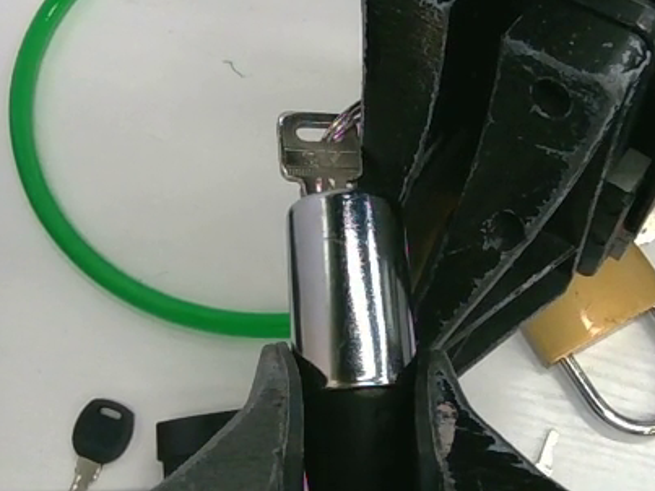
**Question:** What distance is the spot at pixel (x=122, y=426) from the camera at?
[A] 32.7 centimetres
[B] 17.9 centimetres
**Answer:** [A]

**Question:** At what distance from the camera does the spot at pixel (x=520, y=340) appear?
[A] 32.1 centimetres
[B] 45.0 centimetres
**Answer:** [A]

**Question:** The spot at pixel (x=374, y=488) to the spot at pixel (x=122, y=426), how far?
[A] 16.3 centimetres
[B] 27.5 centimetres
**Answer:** [B]

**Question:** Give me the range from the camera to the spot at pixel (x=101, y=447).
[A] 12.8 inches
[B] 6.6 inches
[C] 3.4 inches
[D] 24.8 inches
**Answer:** [A]

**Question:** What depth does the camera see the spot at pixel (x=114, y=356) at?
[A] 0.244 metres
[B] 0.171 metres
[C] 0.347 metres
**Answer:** [C]

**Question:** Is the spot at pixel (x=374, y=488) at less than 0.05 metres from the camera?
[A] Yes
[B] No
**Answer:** [B]

